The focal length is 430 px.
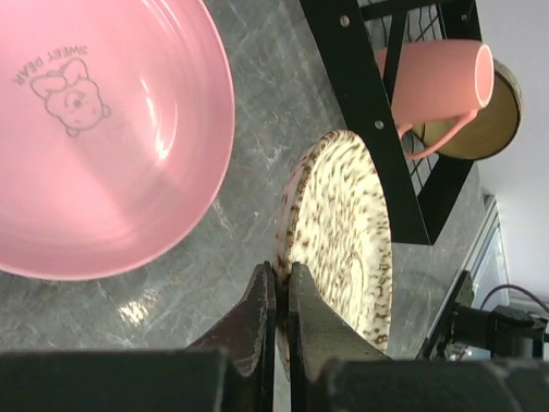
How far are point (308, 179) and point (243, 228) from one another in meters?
0.217

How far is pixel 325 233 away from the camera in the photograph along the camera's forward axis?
0.578ft

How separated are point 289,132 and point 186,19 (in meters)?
0.139

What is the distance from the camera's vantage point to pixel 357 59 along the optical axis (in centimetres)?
35.8

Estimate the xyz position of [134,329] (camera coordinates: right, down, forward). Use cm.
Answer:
(-9.3, 8.2, 28.4)

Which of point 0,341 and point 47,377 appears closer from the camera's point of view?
point 47,377

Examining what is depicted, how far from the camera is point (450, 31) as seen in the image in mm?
567

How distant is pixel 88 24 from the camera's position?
9.69 inches

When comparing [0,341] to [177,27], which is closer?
[0,341]

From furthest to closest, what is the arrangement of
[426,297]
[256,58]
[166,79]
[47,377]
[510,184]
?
[510,184], [426,297], [256,58], [166,79], [47,377]

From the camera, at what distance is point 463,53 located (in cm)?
38.0

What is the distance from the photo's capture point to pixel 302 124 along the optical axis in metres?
0.401

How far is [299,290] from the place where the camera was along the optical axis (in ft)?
0.363

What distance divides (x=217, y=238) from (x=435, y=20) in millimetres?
437

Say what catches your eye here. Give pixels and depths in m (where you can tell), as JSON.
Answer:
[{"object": "large pink plate", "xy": [65, 108], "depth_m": 0.241}, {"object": "wire dish rack", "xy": [354, 75]}]

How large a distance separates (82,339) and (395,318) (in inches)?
16.50

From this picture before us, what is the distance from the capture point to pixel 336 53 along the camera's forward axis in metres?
0.367

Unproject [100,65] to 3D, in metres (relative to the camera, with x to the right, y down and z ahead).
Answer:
(-0.101, -0.081, 0.253)
